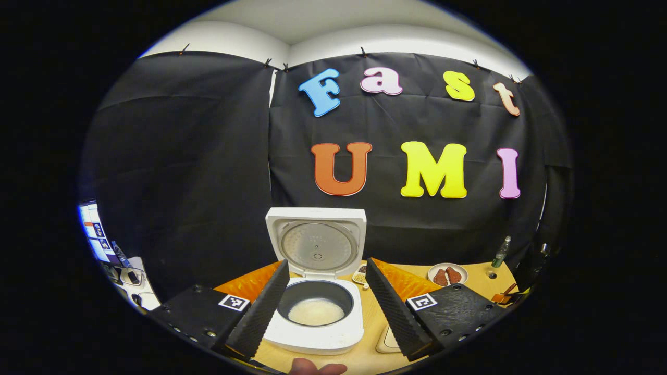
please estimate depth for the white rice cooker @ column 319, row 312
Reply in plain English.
Roughly 33.6 centimetres from the viewpoint.
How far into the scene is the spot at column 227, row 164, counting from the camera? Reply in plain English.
Somewhere near 68.7 centimetres.
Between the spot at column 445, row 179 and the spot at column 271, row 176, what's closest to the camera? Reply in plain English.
The spot at column 445, row 179.
